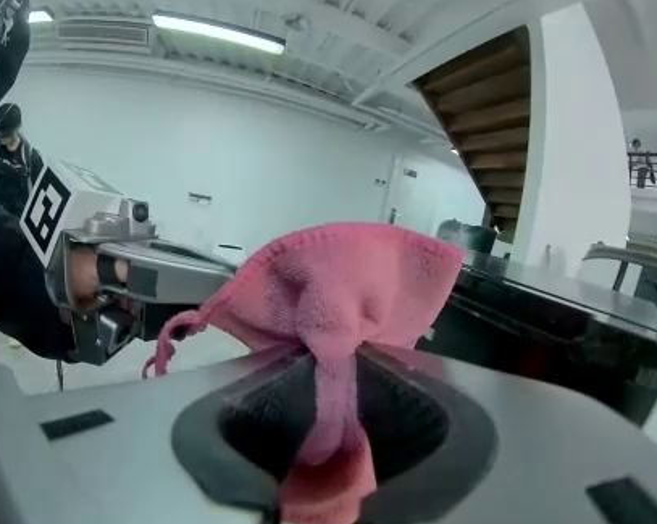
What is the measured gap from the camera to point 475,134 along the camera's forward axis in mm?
2182

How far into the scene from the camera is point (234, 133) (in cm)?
276.1

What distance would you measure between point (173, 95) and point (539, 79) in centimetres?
365.5

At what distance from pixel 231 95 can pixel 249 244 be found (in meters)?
2.005

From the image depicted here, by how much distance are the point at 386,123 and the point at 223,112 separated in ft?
7.189

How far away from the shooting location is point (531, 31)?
78.3 cm

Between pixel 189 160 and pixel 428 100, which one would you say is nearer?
pixel 428 100

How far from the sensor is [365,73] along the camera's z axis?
220.1cm

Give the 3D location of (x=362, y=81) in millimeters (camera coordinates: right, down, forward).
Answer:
(370, -1985, 2233)

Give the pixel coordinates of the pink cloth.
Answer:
[336, 303]

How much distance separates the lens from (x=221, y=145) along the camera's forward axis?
2.763 meters

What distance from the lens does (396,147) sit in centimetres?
355.4

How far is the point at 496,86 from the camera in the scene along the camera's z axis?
4.896 feet

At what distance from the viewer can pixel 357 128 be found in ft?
10.646

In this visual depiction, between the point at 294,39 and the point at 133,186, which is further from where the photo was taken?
the point at 133,186

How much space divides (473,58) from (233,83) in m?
2.549

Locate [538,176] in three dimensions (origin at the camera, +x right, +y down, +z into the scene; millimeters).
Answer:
(1057, -397, 939)

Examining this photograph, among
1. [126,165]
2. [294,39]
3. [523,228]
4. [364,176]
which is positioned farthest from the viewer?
[364,176]
